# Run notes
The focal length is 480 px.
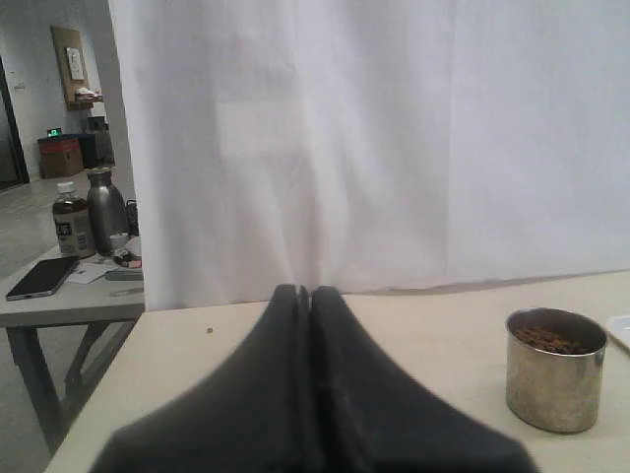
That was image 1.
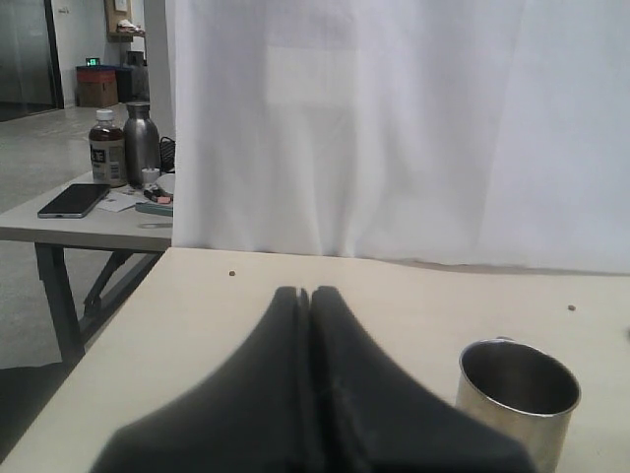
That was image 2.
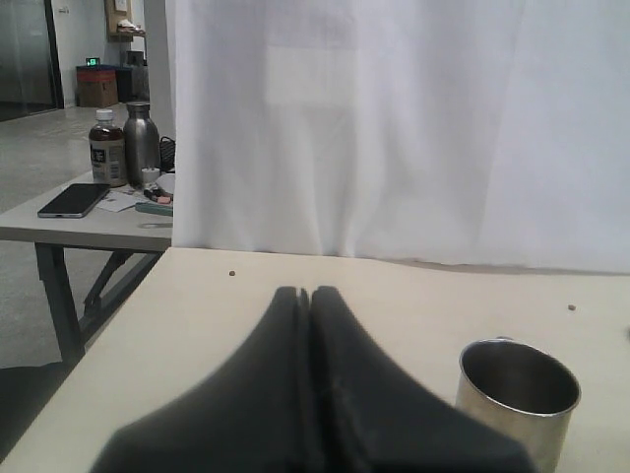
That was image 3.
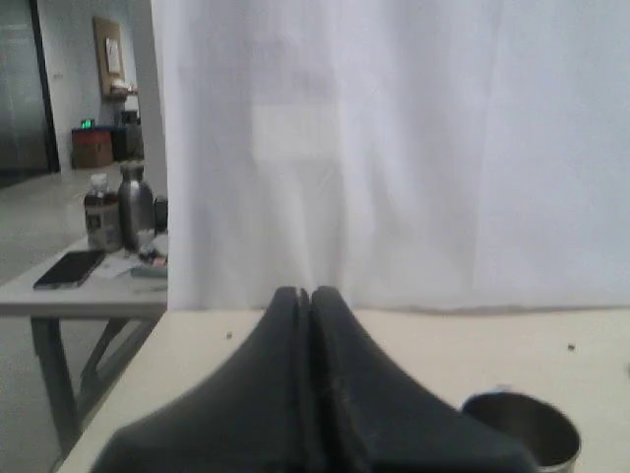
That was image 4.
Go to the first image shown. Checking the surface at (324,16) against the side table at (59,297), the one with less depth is the surface at (324,16).
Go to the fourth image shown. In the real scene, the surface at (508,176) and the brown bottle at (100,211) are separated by 80.4 cm, point to point.
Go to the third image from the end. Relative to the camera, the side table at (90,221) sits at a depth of 85.2 cm.
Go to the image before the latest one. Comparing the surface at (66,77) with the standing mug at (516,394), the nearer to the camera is the standing mug at (516,394).
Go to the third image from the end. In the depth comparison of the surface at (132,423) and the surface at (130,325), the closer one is the surface at (132,423).
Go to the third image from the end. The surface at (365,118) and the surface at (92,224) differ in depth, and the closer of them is the surface at (365,118).
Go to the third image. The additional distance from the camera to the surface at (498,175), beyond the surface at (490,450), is 61.0 cm.
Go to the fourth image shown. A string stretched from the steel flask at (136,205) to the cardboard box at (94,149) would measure 411.3 cm.
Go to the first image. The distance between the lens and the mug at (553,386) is 41.3 cm.
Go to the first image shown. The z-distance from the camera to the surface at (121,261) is 94.2 cm.
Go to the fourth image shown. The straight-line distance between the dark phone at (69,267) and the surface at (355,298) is 57.7 cm.
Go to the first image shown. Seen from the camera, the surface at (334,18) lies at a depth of 61.5 cm.
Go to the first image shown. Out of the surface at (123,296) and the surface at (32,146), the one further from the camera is the surface at (32,146).
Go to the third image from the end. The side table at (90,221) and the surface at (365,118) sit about 52.5 cm from each other.
